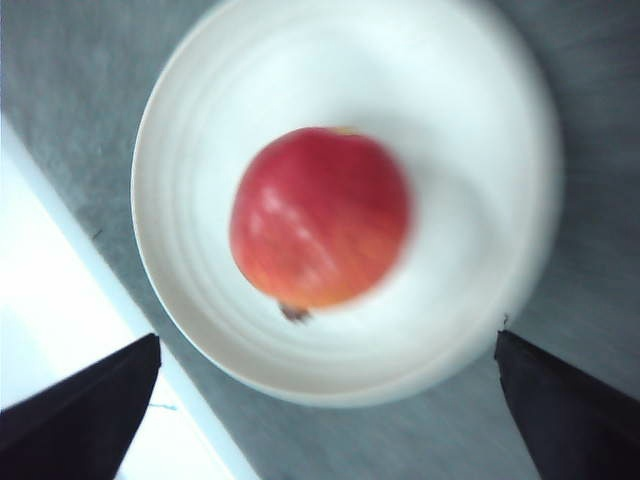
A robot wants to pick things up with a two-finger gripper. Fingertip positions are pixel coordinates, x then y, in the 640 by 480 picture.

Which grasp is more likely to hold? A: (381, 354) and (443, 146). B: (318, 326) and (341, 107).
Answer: B

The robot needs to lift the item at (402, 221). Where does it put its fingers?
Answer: [[289, 111], [362, 323]]

